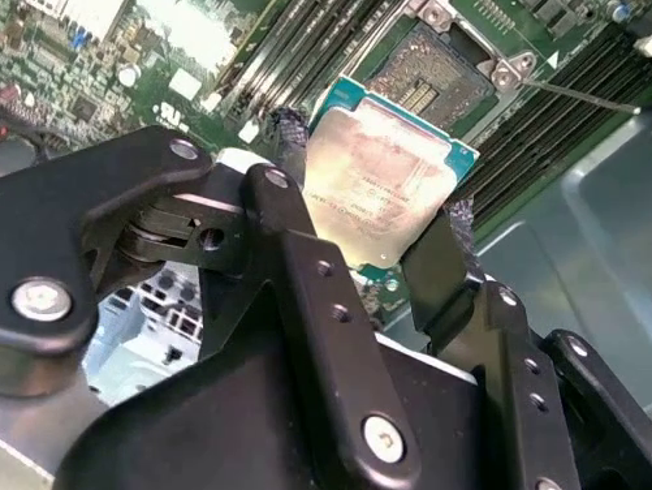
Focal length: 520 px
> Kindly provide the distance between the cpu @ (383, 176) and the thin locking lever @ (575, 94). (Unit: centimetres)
16.0 centimetres
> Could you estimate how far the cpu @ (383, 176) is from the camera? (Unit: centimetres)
14.0 centimetres
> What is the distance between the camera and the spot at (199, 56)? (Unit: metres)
0.249 metres
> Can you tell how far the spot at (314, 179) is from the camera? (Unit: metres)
0.141 metres
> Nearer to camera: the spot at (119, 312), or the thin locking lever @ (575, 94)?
the thin locking lever @ (575, 94)
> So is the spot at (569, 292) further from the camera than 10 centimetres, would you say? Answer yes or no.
yes
